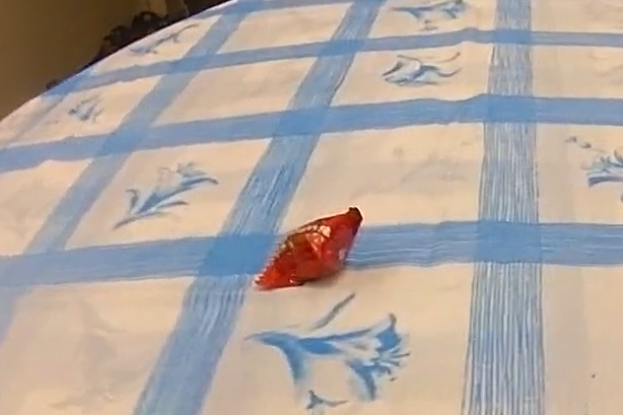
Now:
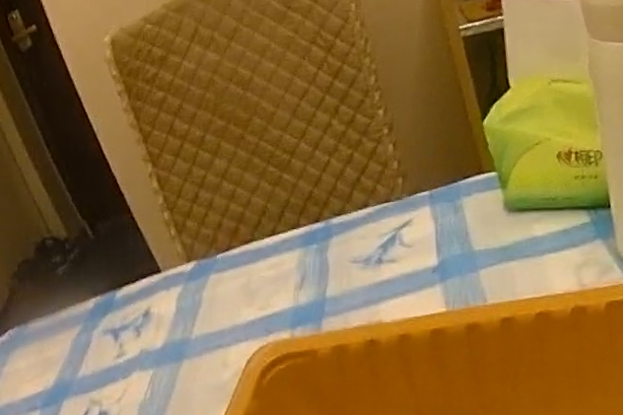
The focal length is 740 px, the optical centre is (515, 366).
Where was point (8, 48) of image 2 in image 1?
out of view
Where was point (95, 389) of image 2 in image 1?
[404, 49]
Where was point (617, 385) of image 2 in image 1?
out of view
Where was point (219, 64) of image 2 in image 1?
out of view
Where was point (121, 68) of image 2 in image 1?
out of view
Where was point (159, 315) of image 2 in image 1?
[474, 8]
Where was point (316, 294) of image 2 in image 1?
out of view
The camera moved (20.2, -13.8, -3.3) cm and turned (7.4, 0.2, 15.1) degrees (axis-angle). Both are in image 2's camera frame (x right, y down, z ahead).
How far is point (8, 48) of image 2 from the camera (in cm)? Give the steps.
Same point in image 1: out of view, so can't triangulate
Estimated depth ≈ 239.4 cm
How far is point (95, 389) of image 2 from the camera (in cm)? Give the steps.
Same point in image 1: (404, 49)
Lens distortion: too large to triangulate
Estimated depth ≈ 49.4 cm
